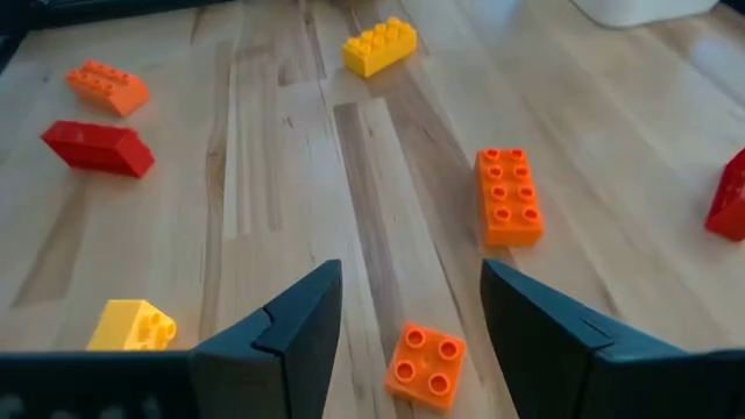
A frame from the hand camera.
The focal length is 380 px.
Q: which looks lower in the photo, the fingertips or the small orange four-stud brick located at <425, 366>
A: the small orange four-stud brick located at <425, 366>
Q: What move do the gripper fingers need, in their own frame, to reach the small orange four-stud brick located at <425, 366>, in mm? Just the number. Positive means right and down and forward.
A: (11, 74, 43)
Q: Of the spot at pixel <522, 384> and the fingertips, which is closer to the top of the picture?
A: the fingertips
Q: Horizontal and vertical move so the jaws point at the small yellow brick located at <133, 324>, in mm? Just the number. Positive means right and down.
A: (-130, 60)
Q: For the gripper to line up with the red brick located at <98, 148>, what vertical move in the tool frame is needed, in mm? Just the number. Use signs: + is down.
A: -5
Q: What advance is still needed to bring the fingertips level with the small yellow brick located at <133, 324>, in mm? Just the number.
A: 54
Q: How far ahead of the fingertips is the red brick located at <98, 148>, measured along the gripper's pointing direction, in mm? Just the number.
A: 161
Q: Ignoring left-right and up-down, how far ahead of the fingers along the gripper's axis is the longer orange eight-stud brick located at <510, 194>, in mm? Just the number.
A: 124
